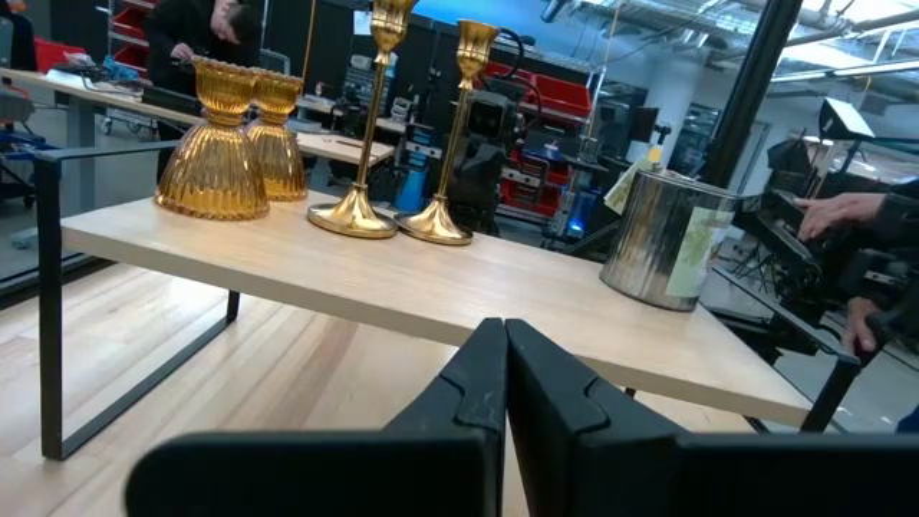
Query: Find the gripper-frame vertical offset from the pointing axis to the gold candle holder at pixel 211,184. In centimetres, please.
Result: In the wrist camera image, the vertical offset of the gold candle holder at pixel 211,184 from the gripper's pointing line is 0.3cm up.
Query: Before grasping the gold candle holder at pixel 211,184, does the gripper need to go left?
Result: yes
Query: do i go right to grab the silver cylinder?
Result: yes
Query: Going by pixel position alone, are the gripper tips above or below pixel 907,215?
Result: In the frame, the gripper tips are below pixel 907,215.
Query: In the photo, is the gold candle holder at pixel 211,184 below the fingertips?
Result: No.
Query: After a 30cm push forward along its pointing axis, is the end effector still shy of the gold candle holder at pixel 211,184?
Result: no
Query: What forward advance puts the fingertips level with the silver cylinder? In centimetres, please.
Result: The forward distance from the fingertips along the gripper's axis to the silver cylinder is 21.9cm.
